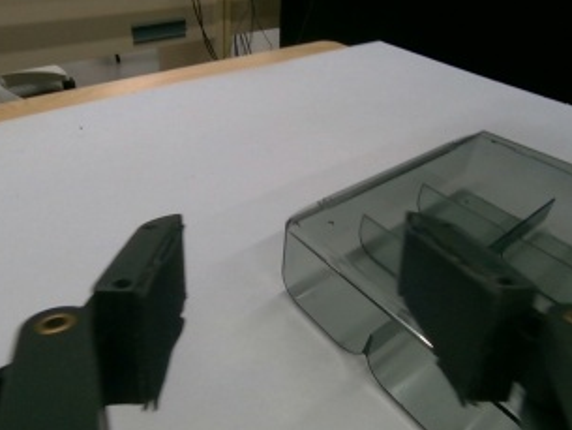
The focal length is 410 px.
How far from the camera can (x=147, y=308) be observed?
6.9 centimetres

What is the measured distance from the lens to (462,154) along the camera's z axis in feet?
0.97

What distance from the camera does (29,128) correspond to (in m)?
0.34

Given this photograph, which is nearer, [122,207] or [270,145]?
[122,207]

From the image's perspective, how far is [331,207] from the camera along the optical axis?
0.709 ft

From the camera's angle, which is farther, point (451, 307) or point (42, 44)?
point (42, 44)

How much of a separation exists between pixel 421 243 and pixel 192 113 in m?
0.34

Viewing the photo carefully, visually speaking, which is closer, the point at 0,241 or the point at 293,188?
the point at 0,241

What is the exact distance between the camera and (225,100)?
1.383 ft

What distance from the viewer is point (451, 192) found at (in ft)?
1.04

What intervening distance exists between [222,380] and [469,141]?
0.748 feet

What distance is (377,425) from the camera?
0.17 meters

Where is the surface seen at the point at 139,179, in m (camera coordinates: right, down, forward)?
(-0.110, -0.027, 0.298)

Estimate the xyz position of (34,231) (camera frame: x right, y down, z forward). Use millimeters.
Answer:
(-158, 11, 242)

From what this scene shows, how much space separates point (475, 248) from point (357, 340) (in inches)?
4.46

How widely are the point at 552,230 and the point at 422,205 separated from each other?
8.4 cm

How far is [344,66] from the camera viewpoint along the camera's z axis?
0.53m

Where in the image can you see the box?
(336, 286)
